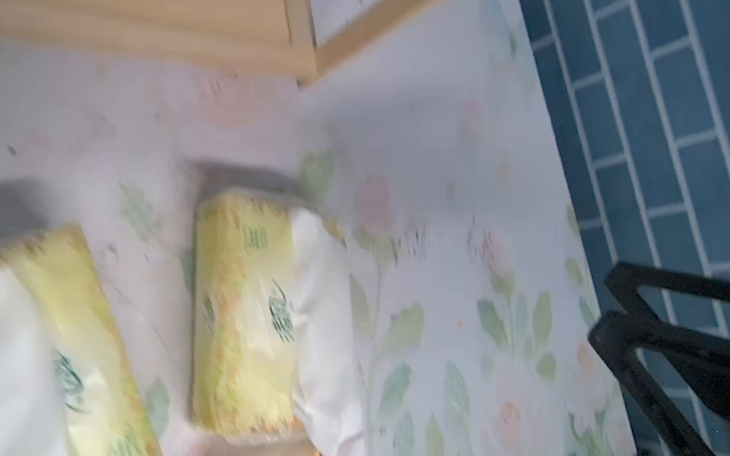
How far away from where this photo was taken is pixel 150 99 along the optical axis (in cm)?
29.9

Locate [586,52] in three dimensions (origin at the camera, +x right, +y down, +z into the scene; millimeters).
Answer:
(246, -191, 664)

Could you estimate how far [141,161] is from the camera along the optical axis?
29.0 cm

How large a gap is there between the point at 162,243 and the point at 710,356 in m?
0.263

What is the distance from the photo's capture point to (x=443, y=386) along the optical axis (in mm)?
456

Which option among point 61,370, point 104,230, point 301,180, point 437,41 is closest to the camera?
point 61,370

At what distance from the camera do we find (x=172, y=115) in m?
0.308

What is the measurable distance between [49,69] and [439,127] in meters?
0.346

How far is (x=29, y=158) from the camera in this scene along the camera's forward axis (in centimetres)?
24.4

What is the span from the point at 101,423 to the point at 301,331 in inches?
4.60

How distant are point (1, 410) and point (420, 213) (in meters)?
0.350

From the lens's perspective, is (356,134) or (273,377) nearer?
(273,377)

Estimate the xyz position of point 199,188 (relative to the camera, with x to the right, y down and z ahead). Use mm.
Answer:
(-107, -23, 317)

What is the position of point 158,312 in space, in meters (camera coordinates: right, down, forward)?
(-0.121, 0.047, 0.287)

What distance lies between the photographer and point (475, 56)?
570 millimetres

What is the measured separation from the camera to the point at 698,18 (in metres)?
0.597

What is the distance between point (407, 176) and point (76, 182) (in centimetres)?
28.0

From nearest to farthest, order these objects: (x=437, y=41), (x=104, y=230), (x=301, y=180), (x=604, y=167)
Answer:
(x=104, y=230) → (x=301, y=180) → (x=437, y=41) → (x=604, y=167)

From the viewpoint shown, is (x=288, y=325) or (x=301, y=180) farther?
(x=301, y=180)

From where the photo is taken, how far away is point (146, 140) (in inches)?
11.59

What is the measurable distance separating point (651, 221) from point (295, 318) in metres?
0.505

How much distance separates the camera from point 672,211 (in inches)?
25.44

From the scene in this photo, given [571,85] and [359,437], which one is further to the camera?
[571,85]
